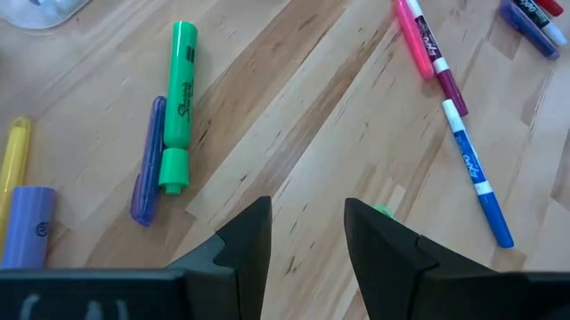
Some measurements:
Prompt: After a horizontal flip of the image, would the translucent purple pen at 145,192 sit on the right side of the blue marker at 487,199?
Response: Yes

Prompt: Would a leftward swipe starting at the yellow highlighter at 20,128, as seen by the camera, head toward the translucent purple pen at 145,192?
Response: No

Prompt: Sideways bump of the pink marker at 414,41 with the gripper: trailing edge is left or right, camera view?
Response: Left

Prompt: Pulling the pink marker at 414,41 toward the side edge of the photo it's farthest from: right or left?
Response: Left

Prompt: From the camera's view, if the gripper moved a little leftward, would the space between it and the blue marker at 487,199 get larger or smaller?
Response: Larger

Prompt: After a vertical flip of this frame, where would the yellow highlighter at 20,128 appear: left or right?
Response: Left

